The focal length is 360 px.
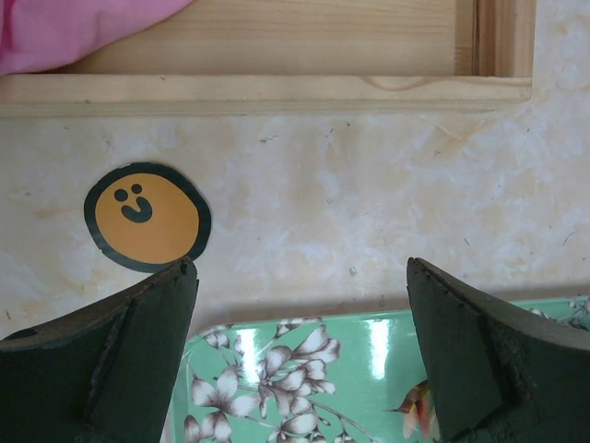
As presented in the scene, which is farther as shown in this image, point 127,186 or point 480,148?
point 480,148

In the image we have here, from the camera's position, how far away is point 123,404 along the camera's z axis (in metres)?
0.090

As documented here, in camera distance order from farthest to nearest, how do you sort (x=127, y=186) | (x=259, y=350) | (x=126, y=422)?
(x=259, y=350) → (x=127, y=186) → (x=126, y=422)

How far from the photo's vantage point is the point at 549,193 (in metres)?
0.320

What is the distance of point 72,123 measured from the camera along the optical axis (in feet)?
0.840

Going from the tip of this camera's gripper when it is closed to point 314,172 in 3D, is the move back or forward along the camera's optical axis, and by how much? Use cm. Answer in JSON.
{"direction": "forward", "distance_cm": 13.8}

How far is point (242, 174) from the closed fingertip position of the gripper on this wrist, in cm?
14.8

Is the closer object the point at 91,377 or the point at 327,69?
the point at 91,377

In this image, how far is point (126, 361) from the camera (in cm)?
9.1

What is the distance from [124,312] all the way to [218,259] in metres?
0.193

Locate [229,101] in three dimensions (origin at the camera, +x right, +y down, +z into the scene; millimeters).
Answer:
(-44, -74, 222)

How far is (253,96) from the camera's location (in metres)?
0.223

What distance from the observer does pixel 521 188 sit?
1.035 feet

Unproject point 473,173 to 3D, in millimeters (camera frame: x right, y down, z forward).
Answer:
(149, -42, 307)

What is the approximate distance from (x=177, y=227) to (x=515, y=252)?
0.293 metres

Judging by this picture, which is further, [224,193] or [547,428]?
[224,193]

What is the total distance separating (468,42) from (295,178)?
178 millimetres

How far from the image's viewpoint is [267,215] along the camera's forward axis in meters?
0.285

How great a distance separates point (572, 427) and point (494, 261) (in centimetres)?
28.8

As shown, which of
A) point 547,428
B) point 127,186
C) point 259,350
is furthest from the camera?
point 259,350

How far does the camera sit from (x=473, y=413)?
9.1 cm

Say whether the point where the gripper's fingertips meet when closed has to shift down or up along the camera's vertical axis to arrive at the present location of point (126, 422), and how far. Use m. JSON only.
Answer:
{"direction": "down", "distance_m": 0.032}

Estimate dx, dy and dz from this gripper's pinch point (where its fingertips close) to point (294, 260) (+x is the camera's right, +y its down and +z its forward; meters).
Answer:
(-0.005, 0.012, 0.143)

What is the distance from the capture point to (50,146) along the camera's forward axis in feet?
0.839

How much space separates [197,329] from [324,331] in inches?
4.04

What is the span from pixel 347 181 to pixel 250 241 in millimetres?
91

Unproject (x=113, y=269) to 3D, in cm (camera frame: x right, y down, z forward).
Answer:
(-14.1, 3.6, 27.2)
